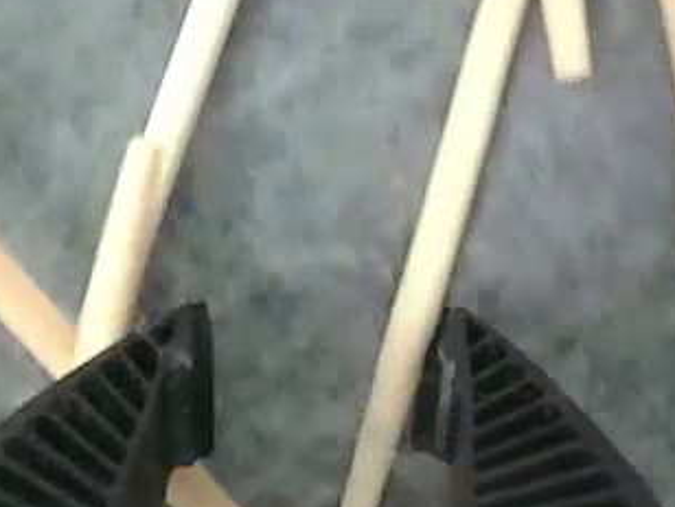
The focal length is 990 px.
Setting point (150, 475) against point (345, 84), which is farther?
point (345, 84)

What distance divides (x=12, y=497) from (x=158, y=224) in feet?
0.14

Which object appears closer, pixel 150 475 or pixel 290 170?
pixel 150 475

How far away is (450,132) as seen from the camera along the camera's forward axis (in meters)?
0.13

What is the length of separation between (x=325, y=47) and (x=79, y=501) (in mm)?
65

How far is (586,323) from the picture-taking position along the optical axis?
136 millimetres

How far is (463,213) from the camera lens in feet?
0.43

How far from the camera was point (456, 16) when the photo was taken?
0.431 ft

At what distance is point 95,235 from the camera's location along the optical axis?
12.9cm

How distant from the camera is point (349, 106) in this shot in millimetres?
131

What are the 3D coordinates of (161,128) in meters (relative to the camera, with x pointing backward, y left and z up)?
(-0.125, 0.023, 0.016)

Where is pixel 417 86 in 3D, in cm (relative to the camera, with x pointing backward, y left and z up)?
(-13.1, -1.1, 2.2)

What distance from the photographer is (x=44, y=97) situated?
0.13m

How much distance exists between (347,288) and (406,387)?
0.050ft

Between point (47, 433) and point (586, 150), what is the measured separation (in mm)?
78

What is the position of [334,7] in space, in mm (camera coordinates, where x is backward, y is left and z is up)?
(-130, 0, 33)

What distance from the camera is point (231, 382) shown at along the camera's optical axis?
0.13 metres

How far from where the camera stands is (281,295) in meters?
0.13
